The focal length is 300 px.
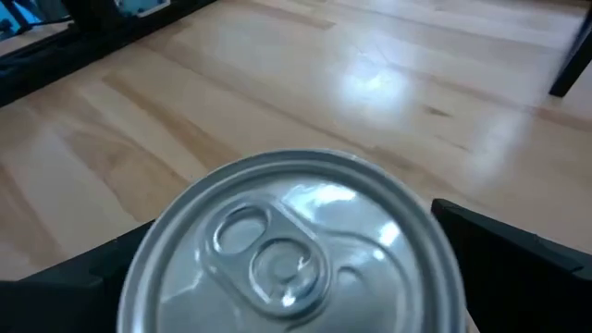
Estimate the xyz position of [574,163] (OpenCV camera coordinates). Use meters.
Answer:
(0.191, -0.002, 0.204)

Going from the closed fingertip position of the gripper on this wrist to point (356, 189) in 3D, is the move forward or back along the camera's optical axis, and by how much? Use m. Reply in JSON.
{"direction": "back", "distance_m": 0.039}

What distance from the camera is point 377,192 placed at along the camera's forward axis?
6.8cm

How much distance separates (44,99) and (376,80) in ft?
1.16

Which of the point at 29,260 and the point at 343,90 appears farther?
the point at 343,90

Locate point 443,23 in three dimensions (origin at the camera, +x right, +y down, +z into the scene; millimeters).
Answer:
(170, -165, 346)

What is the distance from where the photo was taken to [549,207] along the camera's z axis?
185mm

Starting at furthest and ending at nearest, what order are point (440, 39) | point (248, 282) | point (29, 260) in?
point (440, 39) > point (29, 260) > point (248, 282)

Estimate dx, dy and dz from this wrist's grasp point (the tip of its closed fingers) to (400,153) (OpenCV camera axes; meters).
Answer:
(0.067, -0.028, 0.116)

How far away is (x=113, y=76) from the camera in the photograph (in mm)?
343

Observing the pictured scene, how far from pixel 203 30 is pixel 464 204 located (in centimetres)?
36.9

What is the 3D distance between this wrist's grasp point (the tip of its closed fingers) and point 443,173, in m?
0.14

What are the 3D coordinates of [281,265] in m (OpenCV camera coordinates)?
(-0.003, 0.021, 0.062)

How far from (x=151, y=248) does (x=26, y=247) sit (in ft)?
0.69

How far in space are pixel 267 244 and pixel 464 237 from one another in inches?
2.56

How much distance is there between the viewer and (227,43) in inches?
14.42

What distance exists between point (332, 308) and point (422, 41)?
34.0 centimetres

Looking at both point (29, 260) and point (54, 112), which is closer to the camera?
point (29, 260)

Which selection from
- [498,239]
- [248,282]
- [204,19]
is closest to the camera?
[248,282]

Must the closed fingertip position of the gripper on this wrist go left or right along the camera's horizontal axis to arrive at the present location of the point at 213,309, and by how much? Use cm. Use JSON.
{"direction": "left", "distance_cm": 2.7}

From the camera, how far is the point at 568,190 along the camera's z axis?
0.628 feet

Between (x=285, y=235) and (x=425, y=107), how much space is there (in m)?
0.23

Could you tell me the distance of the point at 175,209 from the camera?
0.07m

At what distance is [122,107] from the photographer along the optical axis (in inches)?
11.81

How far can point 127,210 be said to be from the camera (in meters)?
0.21

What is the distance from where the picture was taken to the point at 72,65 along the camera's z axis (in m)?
0.36

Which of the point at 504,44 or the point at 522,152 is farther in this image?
the point at 504,44
